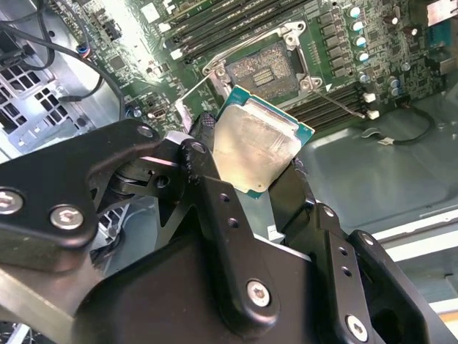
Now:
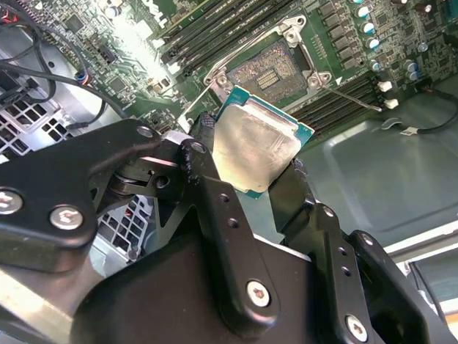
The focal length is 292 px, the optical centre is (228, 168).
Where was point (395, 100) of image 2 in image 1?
[376, 112]
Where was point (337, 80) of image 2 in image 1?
[327, 86]
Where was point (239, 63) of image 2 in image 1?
[238, 58]
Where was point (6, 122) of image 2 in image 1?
[0, 84]
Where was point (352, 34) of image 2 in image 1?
[346, 46]
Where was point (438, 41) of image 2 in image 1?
[420, 63]
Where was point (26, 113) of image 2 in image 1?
[19, 78]
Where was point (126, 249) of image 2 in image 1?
[106, 226]
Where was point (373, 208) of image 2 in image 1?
[347, 206]
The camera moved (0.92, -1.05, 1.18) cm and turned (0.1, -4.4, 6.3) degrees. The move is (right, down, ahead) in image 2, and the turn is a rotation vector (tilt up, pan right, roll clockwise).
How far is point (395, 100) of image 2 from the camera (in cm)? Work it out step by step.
Match in image 1: (376, 112)
Lens distortion: small
Corrected for the turn = (376, 112) rotated by (-0.1, 4.4, -6.3) degrees = (398, 92)
Parallax in y = 92 - 100 = -8 px, too small to triangulate
Estimated depth ≈ 26.2 cm
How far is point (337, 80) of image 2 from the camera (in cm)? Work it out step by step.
Match in image 1: (327, 86)
Lens distortion: small
Corrected for the turn = (327, 86) rotated by (-0.1, 4.4, -6.3) degrees = (343, 72)
Parallax in y = 72 - 80 = -8 px, too small to triangulate
Estimated depth ≈ 26.9 cm
